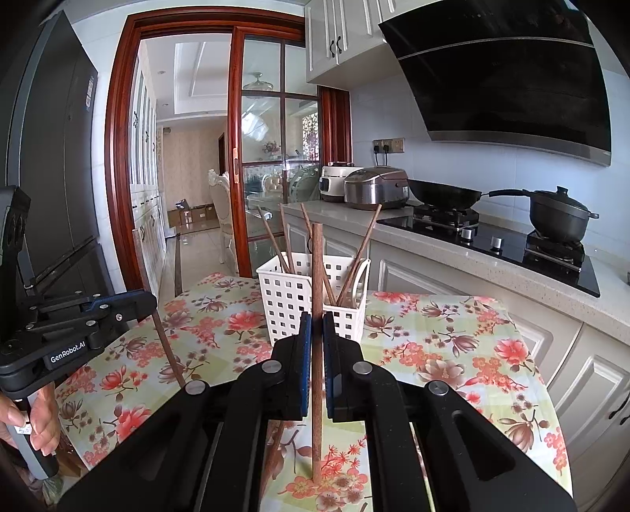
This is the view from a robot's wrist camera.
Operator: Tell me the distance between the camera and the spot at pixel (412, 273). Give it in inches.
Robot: ~28.5 in
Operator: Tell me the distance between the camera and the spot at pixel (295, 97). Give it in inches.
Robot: ~56.5 in
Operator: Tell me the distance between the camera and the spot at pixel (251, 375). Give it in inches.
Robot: ~2.9 in
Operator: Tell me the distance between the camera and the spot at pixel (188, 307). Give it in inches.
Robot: ~20.5 in
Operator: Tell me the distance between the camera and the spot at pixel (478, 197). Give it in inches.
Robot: ~28.4 in
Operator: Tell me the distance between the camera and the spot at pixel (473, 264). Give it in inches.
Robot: ~19.9 in
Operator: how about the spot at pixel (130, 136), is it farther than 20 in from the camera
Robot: Yes
